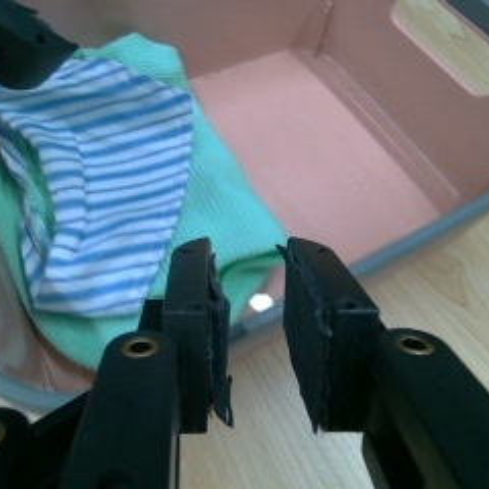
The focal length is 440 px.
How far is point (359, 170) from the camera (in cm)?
27.2
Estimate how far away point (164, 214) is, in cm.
21.7
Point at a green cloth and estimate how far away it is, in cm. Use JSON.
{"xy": [225, 214], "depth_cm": 21.8}
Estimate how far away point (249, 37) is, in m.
0.297
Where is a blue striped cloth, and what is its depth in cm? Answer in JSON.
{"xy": [90, 131], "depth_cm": 23.4}
